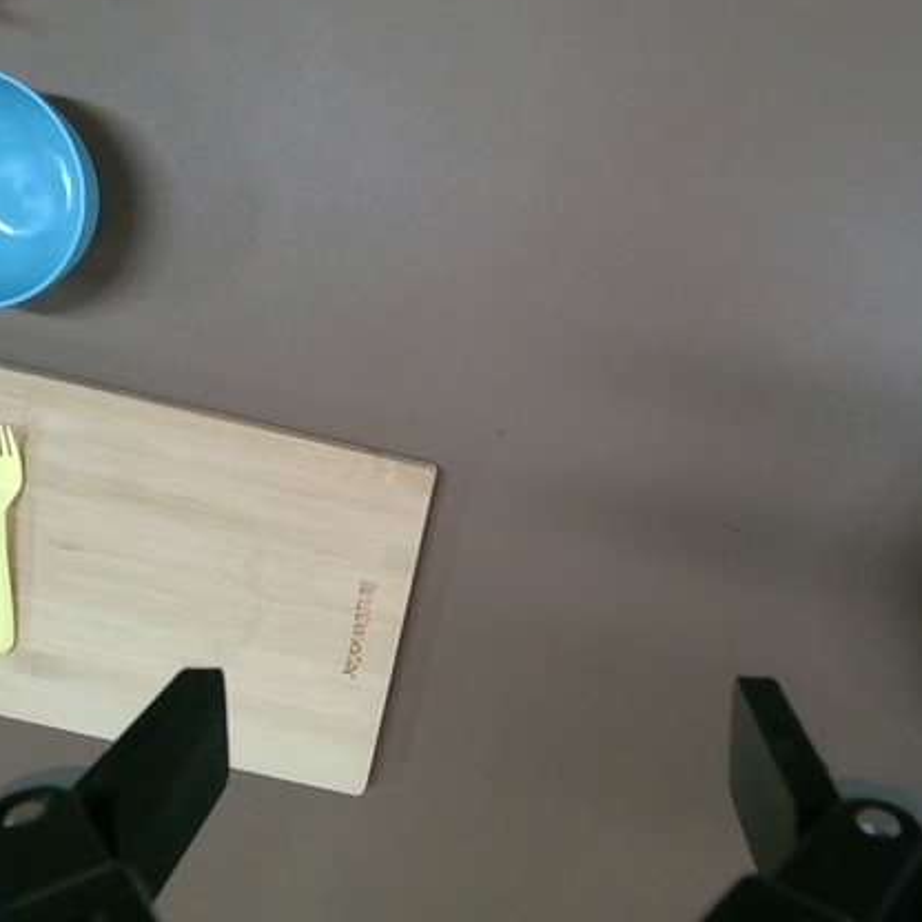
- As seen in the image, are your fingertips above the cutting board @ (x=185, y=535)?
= no
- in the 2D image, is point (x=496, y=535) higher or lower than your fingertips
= higher
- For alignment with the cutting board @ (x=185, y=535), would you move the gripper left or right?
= left
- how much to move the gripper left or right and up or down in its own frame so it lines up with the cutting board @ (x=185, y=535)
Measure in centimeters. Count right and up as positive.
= (-21.5, -5.8)
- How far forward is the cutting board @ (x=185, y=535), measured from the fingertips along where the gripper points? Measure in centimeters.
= 38.1
